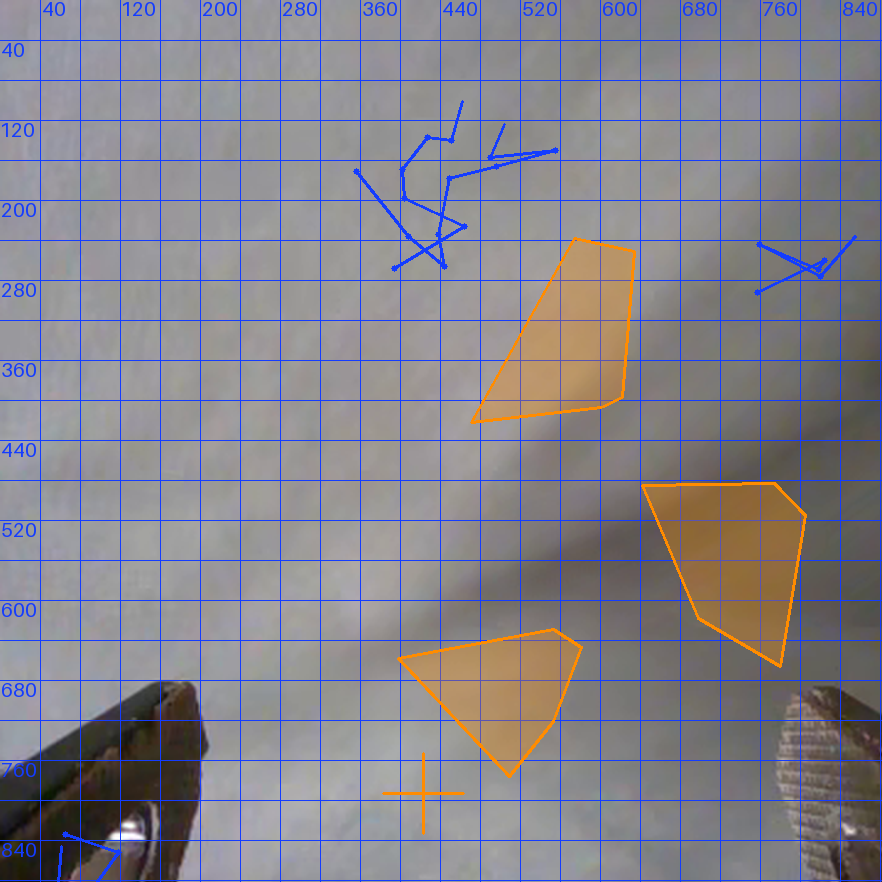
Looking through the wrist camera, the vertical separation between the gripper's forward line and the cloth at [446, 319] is 25 mm up.
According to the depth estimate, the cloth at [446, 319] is 163 mm from the camera.
